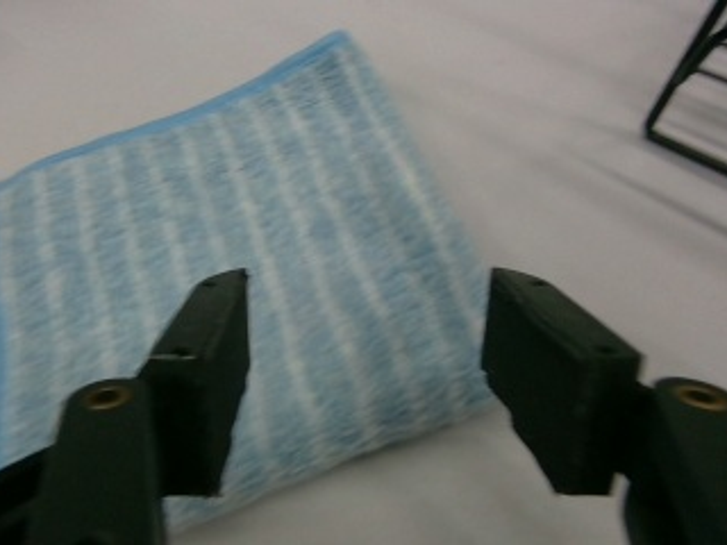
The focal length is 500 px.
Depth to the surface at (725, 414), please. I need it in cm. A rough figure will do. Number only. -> 7
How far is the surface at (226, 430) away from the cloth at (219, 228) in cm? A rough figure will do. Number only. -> 12
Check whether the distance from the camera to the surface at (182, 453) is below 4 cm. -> No
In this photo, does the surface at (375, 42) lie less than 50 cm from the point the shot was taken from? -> Yes
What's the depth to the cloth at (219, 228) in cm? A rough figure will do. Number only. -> 19
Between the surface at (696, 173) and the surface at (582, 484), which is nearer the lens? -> surface at (582, 484)
